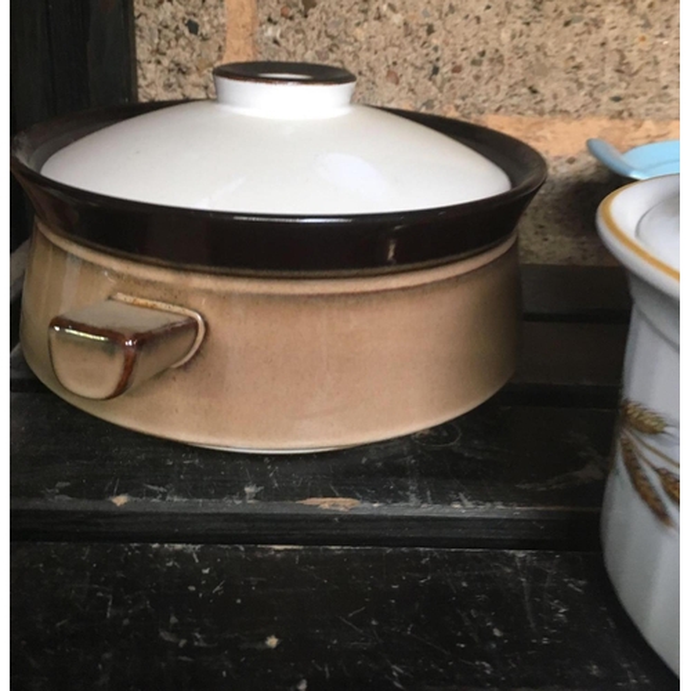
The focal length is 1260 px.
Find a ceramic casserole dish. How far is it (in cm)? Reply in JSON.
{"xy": [272, 261], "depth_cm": 49.4}
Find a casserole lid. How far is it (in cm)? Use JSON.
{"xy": [278, 149], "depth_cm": 53.5}
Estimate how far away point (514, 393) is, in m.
0.616
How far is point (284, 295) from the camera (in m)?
0.504
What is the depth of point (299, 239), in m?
0.488
